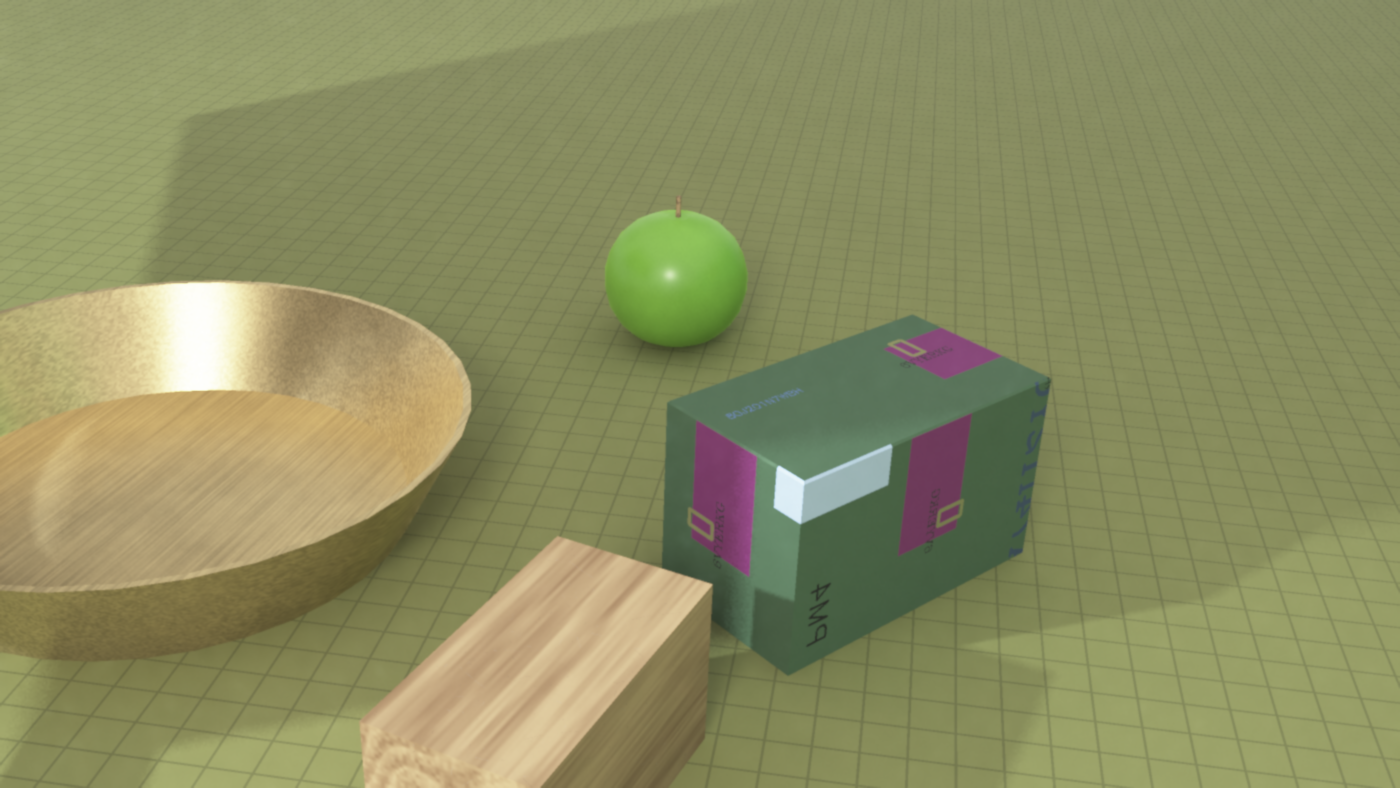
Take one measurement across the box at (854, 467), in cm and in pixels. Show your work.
Actual span ≈ 10.1 cm
Edge pixels: (812, 350), (906, 613)
Span in the image = sqrt((906 - 812)^2 + (613 - 350)^2) = 279 px
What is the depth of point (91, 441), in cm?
61.9
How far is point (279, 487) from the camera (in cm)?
59.3
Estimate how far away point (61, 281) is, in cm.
77.0
